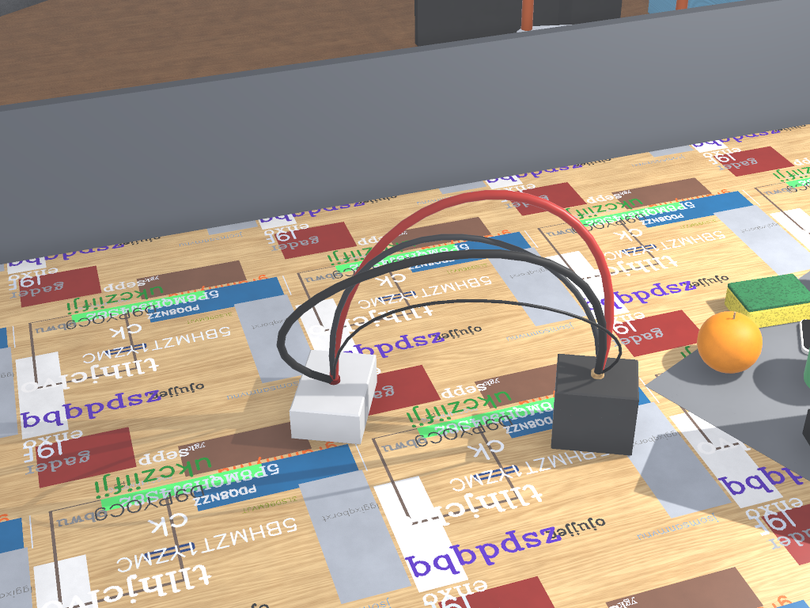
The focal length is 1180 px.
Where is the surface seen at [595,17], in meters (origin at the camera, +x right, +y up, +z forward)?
(0.662, 0.995, 4.088)

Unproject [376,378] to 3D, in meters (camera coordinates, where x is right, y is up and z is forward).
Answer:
(-0.036, -0.095, 1.507)

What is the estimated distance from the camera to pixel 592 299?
129.3cm

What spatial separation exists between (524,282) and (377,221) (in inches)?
10.90

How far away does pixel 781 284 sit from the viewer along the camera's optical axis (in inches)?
63.71

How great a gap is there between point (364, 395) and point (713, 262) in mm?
617

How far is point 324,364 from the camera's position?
146.9 centimetres

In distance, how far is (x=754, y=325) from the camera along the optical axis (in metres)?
1.489

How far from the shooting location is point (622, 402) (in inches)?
53.10

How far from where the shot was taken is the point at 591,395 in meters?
1.350

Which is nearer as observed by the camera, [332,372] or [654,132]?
[332,372]

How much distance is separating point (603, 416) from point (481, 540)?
0.210 m

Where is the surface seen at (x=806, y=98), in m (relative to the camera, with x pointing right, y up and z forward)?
(0.703, 0.360, 2.059)

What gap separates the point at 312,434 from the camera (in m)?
1.416

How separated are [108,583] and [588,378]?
1.909 ft

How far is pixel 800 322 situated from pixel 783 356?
7.7 centimetres

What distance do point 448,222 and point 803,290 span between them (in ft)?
1.765

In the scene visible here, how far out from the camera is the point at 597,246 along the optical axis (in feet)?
4.351

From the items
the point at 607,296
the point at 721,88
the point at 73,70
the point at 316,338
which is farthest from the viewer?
the point at 73,70

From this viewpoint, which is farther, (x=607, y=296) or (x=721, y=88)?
(x=721, y=88)

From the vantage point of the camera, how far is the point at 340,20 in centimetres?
413.9

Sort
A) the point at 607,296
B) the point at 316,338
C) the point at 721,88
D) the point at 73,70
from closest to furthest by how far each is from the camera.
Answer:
the point at 607,296 → the point at 316,338 → the point at 721,88 → the point at 73,70

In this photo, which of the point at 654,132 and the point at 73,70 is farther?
the point at 73,70
